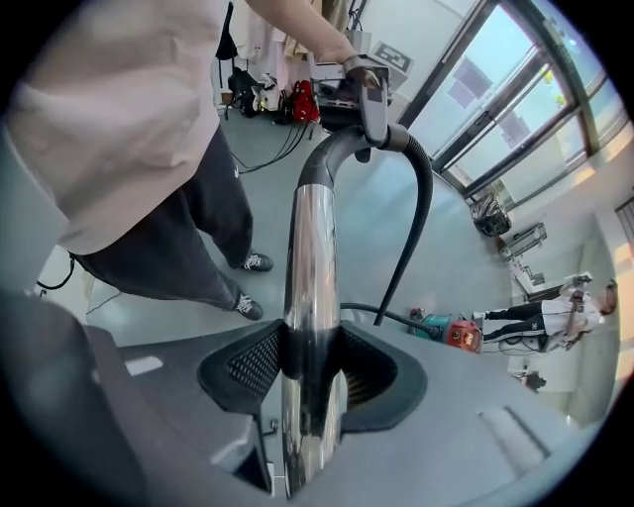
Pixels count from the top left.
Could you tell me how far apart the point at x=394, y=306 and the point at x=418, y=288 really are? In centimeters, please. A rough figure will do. 30 cm.
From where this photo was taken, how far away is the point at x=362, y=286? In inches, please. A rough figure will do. 37 in.
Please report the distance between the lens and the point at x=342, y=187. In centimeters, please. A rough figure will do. 119 cm.
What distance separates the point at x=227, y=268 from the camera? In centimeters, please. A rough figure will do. 79 cm.
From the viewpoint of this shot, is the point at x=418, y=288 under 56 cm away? Nope.
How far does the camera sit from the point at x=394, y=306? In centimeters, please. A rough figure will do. 94 cm.
